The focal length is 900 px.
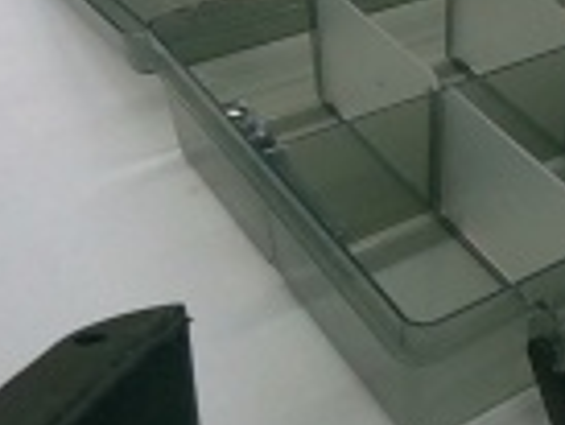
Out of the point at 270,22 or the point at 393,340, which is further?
the point at 270,22

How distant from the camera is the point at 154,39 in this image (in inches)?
9.85

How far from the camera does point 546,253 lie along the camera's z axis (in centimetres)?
20.0

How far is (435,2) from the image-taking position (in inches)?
11.24

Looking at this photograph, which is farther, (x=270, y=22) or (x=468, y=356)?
(x=270, y=22)

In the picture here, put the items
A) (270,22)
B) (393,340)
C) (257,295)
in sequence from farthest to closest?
(270,22), (257,295), (393,340)

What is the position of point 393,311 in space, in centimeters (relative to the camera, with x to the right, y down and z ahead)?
(2.1, 1.9, 16.8)

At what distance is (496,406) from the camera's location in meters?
0.196

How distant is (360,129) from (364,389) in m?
0.061

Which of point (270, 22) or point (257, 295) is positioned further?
point (270, 22)

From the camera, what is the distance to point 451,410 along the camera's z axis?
18.5cm

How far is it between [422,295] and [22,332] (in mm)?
94

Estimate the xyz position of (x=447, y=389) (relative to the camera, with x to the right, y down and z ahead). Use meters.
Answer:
(0.033, 0.036, 0.179)

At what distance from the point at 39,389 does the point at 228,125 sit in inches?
5.55

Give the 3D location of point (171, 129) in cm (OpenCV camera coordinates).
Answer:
(-3.1, -2.4, 28.7)

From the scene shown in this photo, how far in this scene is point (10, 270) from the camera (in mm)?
246

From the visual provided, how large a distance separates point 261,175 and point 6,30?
159 millimetres

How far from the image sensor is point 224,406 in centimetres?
20.6

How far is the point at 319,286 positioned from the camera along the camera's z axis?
8.20 inches

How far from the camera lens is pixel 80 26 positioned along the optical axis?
33.6 centimetres

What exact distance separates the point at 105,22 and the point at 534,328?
18.9cm

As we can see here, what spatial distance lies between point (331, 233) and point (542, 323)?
4.6cm

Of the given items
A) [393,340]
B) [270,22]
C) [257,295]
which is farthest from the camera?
[270,22]
